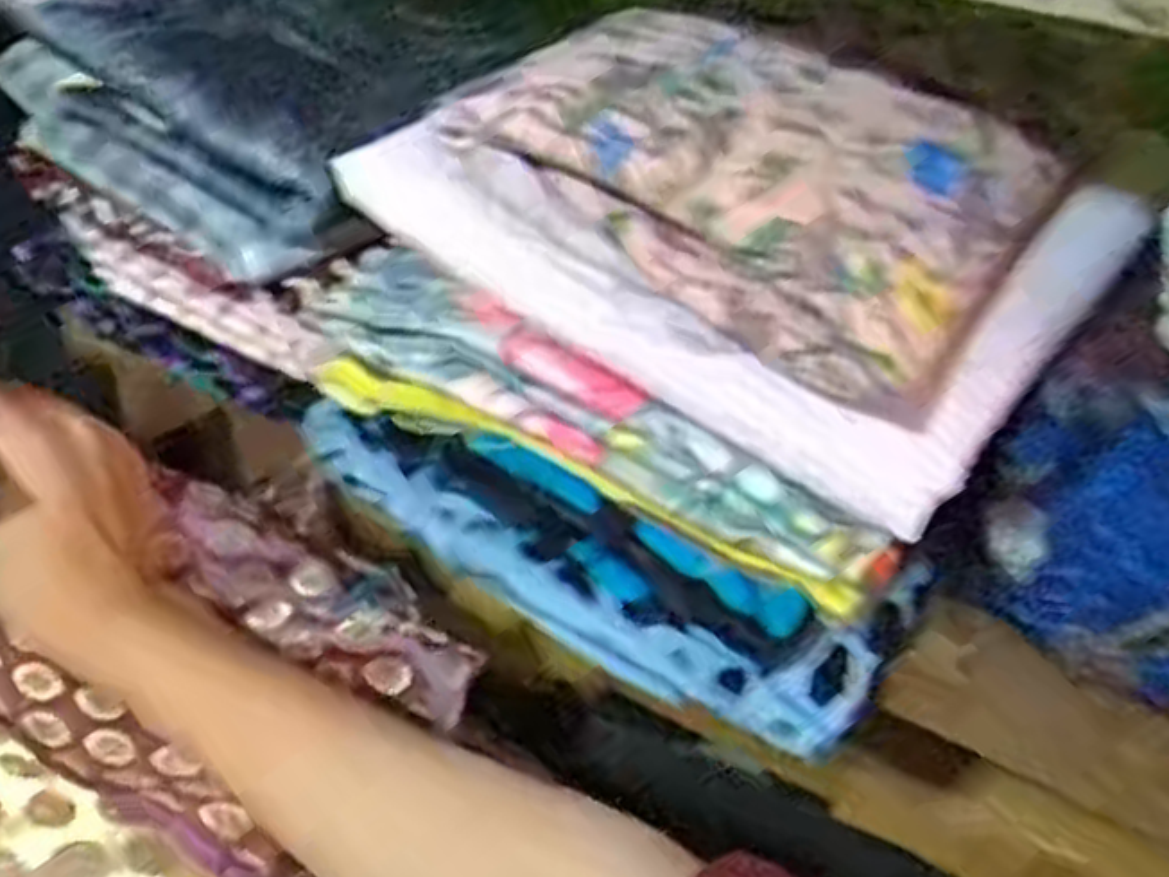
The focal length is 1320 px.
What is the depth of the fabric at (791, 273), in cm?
40.7
